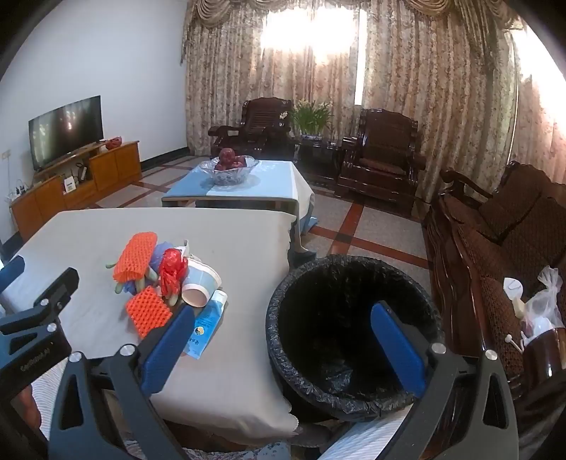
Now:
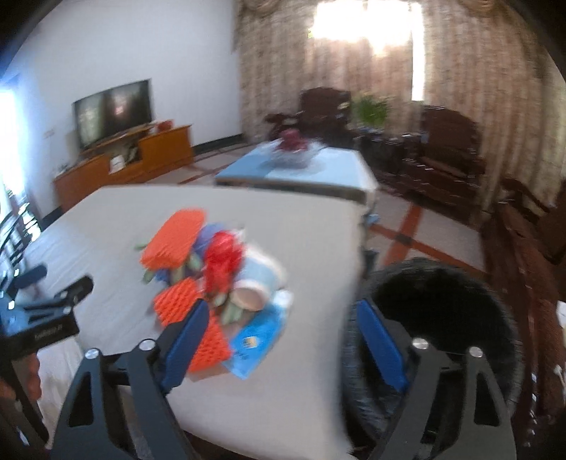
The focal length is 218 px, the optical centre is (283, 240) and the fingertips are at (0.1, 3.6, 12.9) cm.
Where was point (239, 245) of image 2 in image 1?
[184, 257]
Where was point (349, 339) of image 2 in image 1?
[270, 321]
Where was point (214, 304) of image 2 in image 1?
[169, 305]
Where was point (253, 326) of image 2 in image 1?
[200, 319]
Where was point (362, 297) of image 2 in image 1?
[280, 289]
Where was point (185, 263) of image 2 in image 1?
[145, 275]
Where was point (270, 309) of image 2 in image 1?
[211, 304]
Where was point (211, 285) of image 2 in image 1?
[166, 290]
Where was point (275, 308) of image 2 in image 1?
[215, 303]
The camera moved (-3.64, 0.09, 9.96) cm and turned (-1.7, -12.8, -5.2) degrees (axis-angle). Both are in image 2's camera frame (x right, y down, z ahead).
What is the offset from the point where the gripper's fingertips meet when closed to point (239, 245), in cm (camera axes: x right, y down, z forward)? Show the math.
Same point in image 1: (184, 257)
Lens distortion: small
Corrected for the turn = (184, 257) rotated by (1.7, 12.8, 5.2) degrees = (237, 243)
Parallax in x = 237 - 239 = -2 px, too small to triangulate
Depth: about 29.5 cm
Right of the camera: about -6.1 cm
Down from the camera: about 0.6 cm
Offset = (right, down, depth) - fingertips = (-6.1, 0.6, 29.5) - (0.1, 3.6, 12.9) = (-6.2, -3.0, 16.6) cm
If I closed now, would that point be between the fingertips? no
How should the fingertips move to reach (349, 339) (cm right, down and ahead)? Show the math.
Same point in image 1: (270, 321)
Lens distortion: too large to triangulate
Depth: about 23.6 cm
Right of the camera: about 8.0 cm
Down from the camera: about 12.0 cm
Offset = (right, down, depth) - fingertips = (8.0, 12.0, 23.6) - (0.1, 3.6, 12.9) = (7.9, 8.4, 10.7) cm
If I closed now, would that point be between the fingertips? no
